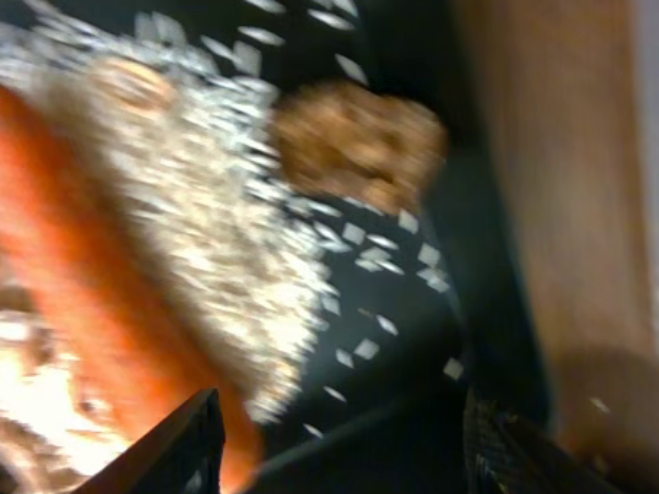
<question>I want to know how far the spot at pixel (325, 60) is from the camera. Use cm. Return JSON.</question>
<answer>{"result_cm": 12.6}</answer>
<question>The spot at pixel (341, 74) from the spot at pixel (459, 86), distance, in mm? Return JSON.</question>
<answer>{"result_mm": 37}</answer>
